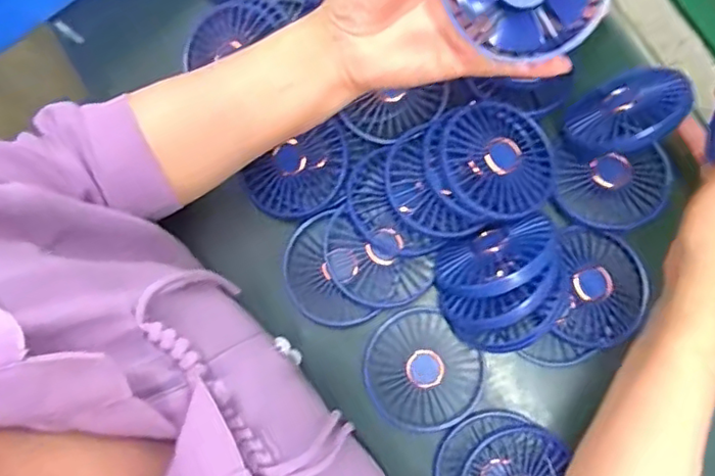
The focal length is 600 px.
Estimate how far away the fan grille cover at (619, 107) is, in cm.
43.2
